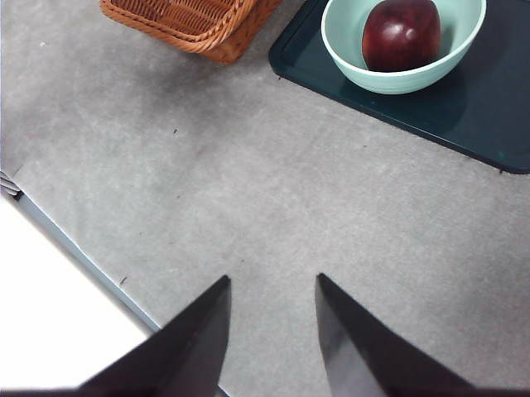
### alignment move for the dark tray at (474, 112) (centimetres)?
Right by 16.2 centimetres and up by 2.7 centimetres.

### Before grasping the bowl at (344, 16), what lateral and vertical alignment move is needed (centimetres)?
Right by 6.4 centimetres and up by 10.1 centimetres.

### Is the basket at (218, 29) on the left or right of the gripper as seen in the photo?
Left.

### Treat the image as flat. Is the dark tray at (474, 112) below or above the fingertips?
Above.

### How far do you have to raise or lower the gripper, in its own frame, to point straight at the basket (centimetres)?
Up by 9.2 centimetres.

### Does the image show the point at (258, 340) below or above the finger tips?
Below.

